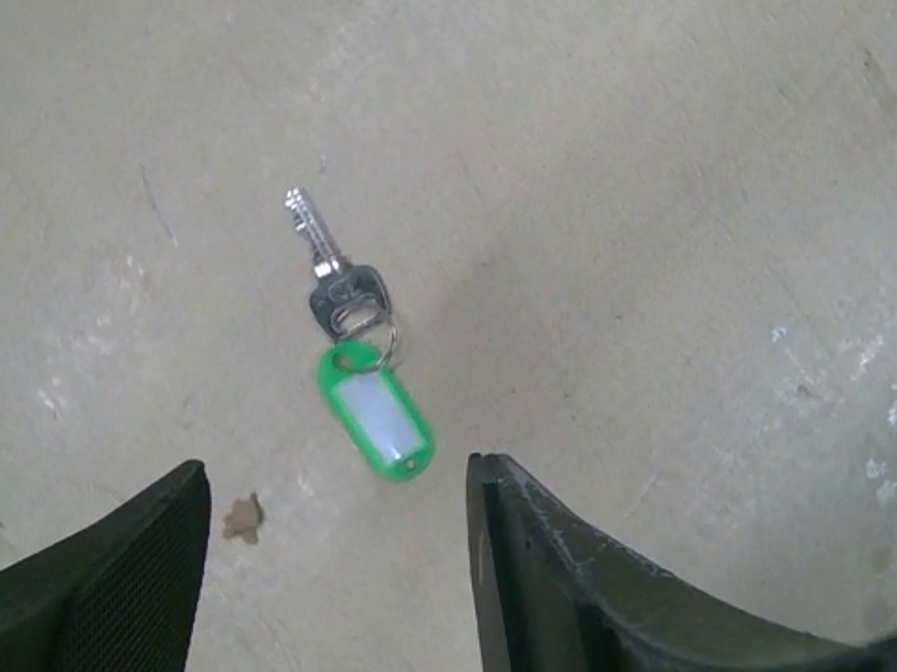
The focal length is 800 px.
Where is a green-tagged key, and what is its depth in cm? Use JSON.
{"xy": [364, 394], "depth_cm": 25.5}
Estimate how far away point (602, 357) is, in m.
0.252
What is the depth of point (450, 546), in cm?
25.5
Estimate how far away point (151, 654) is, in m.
0.109
